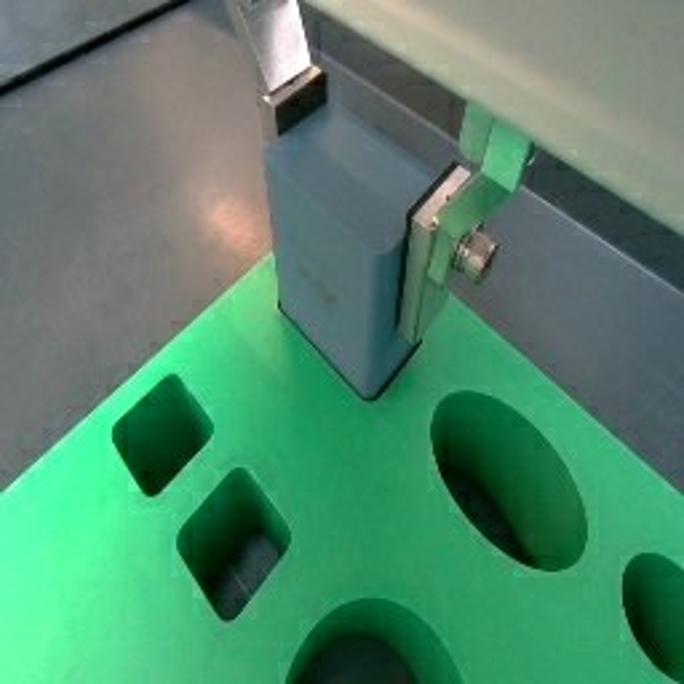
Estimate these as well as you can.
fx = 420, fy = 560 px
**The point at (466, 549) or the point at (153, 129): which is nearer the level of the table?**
the point at (153, 129)

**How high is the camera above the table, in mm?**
about 183 mm

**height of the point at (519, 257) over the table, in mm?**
about 0 mm

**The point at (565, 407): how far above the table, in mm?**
about 50 mm

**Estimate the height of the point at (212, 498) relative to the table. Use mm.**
about 48 mm

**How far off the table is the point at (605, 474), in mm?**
about 50 mm

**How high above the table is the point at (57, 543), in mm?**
about 51 mm

